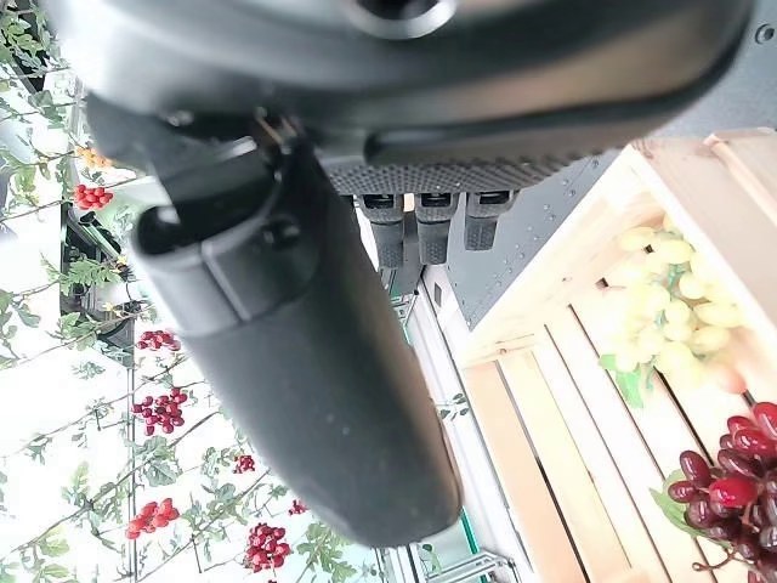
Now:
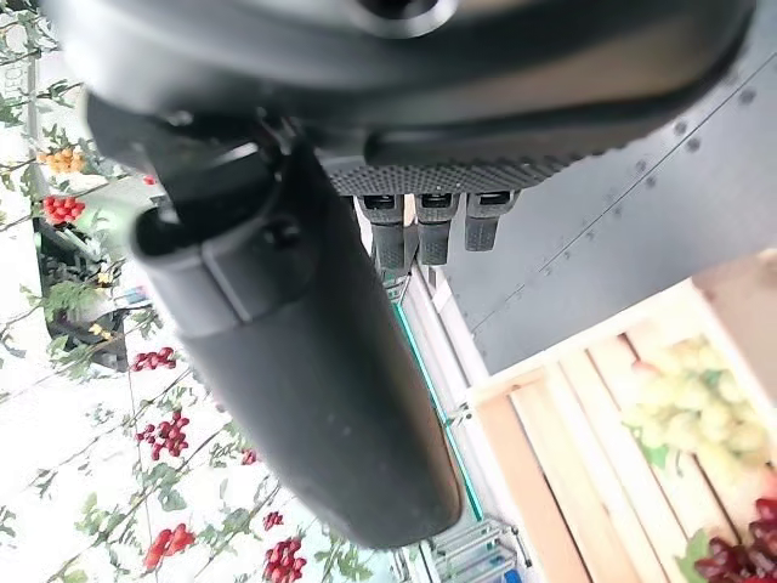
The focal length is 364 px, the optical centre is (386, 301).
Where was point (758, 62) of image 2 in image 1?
out of view
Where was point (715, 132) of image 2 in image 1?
hidden
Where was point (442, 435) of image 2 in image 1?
on the gripper
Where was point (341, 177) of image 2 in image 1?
on the gripper
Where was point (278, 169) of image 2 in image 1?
on the gripper
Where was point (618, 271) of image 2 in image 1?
hidden
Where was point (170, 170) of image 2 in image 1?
on the gripper
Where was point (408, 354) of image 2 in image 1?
on the gripper
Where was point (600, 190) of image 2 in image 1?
hidden
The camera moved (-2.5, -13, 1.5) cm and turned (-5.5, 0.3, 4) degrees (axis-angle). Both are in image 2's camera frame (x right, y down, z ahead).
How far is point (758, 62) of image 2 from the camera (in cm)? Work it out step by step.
Match in image 1: out of view, so can't triangulate
Depth ≈ 23.2 cm
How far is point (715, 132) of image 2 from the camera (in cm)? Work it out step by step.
Match in image 1: hidden, so can't triangulate
Depth ≈ 26.9 cm
